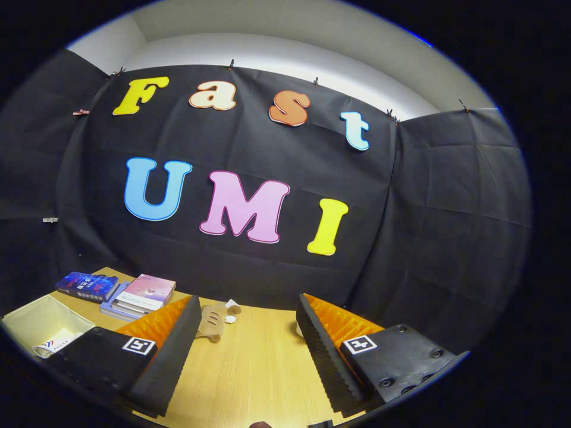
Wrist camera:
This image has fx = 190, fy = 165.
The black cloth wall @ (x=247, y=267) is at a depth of 84.9cm.
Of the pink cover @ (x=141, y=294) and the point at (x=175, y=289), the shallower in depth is the pink cover @ (x=141, y=294).
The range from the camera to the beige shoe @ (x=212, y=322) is 48.9cm.
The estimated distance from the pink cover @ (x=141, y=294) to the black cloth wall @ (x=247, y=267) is 48.6cm.
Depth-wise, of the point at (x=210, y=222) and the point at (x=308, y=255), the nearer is the point at (x=210, y=222).
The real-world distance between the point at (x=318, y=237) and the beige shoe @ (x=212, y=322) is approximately 65.1cm.
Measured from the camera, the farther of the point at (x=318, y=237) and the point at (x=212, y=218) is the point at (x=318, y=237).
